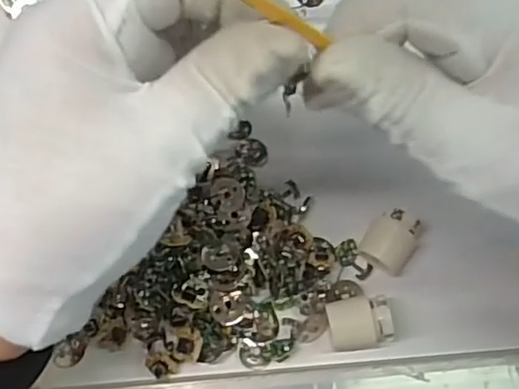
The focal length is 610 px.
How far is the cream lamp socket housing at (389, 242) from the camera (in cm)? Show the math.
Opposite edges: (406, 212), (371, 264)
True size ≈ 2.8 cm
Size in the image = sqrt((406 - 371)^2 + (264 - 212)^2) = 63 px
Depth = focal length * true size / size in the image = 610 * 2.8 / 63 = 27.1 cm
